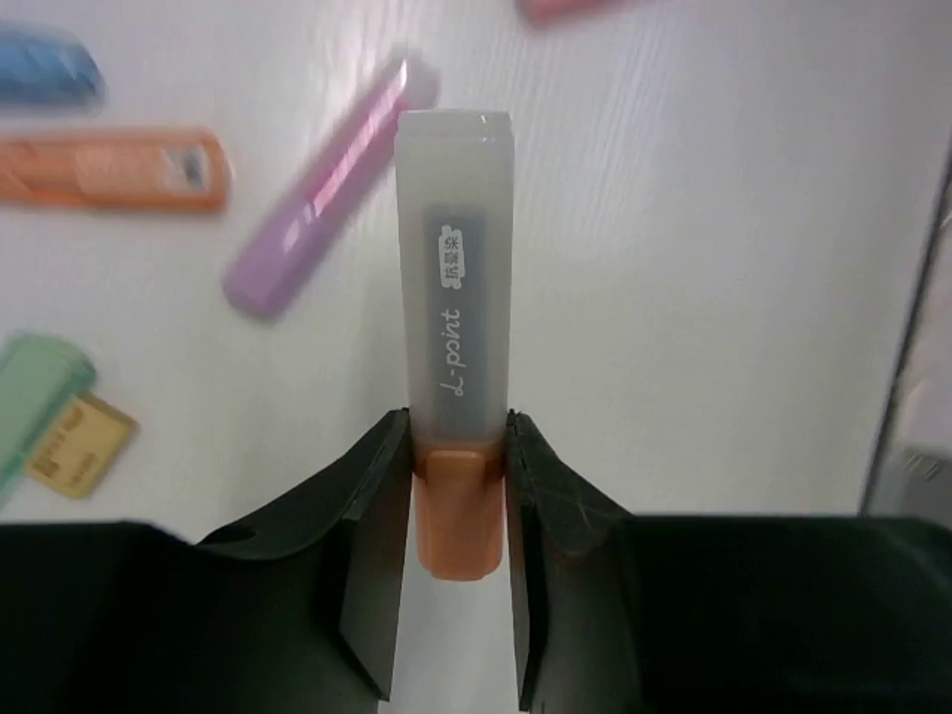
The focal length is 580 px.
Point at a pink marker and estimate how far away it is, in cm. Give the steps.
Position in the image: (275, 264)
Edges: (241, 309), (423, 63)
Apparent size = sqrt((423 - 241)^2 + (309 - 63)^2) = 306 px
Actual size: about 12.3 cm
Distance = focal length * actual size / apparent size = 580 * 12.3 / 306 = 23.3 cm
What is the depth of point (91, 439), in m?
0.210
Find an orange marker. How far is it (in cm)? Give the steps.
Position in the image: (127, 170)
Edges: (114, 130), (114, 207)
Apparent size = 207 - 130 = 77 px
Actual size: about 2.8 cm
Distance = focal length * actual size / apparent size = 580 * 2.8 / 77 = 21.1 cm
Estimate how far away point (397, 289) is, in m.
0.241
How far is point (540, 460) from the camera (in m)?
0.109
